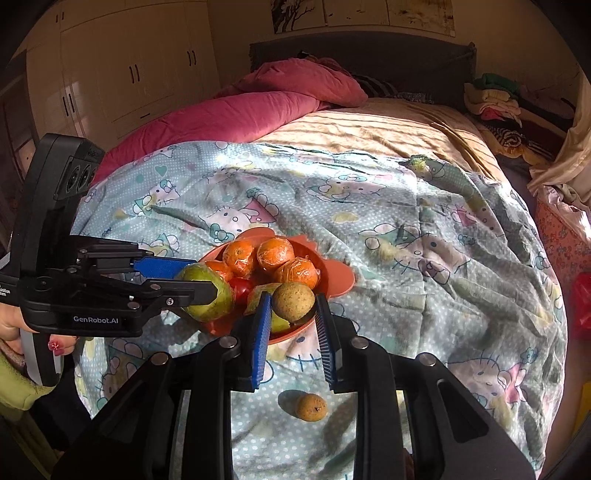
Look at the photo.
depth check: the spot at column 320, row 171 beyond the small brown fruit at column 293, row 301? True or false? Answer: true
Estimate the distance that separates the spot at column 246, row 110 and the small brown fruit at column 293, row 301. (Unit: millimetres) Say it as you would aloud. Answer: six hundred sixty-five millimetres
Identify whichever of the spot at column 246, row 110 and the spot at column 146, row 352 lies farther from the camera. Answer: the spot at column 246, row 110
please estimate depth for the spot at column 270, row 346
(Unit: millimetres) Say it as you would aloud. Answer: one hundred seventy-eight millimetres
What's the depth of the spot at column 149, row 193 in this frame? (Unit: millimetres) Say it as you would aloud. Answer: three hundred eighty-five millimetres
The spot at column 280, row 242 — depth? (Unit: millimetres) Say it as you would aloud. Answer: two hundred thirty-four millimetres
